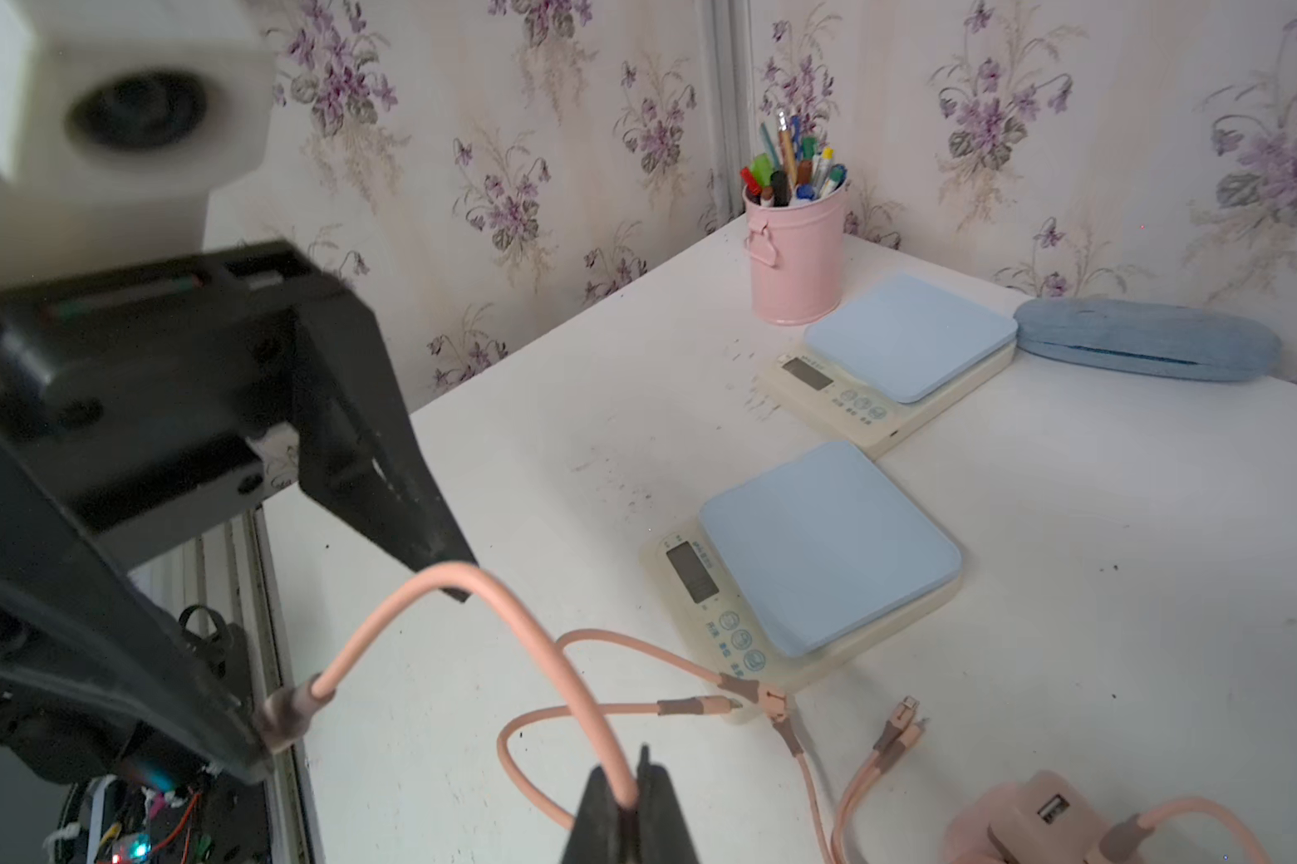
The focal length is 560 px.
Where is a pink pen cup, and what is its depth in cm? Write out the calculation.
Pixel: (797, 238)
Endpoints: (794, 324), (796, 205)
Apparent span = sqrt((796 - 794)^2 + (324 - 205)^2) = 119 px
Real span ≈ 10.7 cm
Depth = focal length * real span / apparent span = 560 * 10.7 / 119 = 50.4 cm
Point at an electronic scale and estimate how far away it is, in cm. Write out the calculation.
Pixel: (902, 351)
Endpoints: (804, 419), (973, 301)
Apparent span = sqrt((973 - 804)^2 + (419 - 301)^2) = 206 px
Real span ≈ 17.8 cm
Depth = focal length * real span / apparent span = 560 * 17.8 / 206 = 48.4 cm
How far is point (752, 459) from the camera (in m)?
0.47
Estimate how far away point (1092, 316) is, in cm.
43.4
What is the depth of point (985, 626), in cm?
33.9
